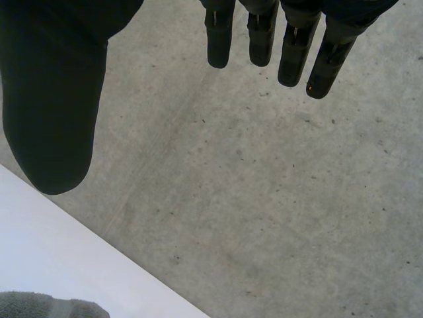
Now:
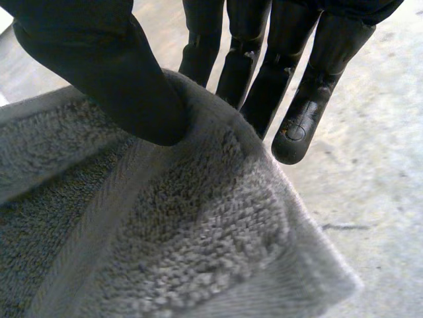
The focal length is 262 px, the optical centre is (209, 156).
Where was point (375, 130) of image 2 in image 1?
[342, 88]
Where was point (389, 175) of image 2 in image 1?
[367, 125]
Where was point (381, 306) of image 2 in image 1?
[396, 243]
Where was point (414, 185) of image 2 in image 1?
[391, 127]
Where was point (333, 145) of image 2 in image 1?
[310, 112]
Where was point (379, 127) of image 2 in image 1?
[345, 85]
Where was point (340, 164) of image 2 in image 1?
[321, 128]
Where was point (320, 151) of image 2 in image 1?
[301, 121]
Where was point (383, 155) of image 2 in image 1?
[357, 108]
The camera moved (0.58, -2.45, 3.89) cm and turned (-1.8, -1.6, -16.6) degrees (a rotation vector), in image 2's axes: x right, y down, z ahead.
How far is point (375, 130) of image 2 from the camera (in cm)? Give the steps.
Match in image 1: (342, 88)
Lens distortion: small
Without the rotation = (342, 88) rotated by (1.8, 1.6, 16.6) degrees = (368, 121)
Parallax in y = 121 - 130 = -9 px, too small to triangulate
Depth by eye ≈ 61.2 cm
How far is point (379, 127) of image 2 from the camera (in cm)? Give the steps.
Match in image 1: (345, 85)
Lens distortion: small
Without the rotation = (345, 85) rotated by (1.8, 1.6, 16.6) degrees = (372, 119)
Parallax in y = 119 - 127 = -8 px, too small to triangulate
Depth by eye ≈ 61.1 cm
